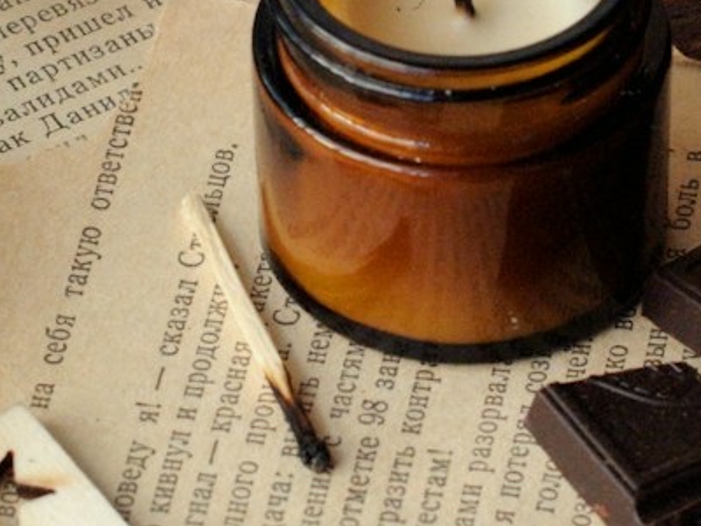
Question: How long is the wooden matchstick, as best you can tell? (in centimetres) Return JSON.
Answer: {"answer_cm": 4}

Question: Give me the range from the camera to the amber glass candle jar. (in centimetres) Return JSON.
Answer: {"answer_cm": 56}

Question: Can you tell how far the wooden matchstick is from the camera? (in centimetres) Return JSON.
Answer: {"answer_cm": 59}

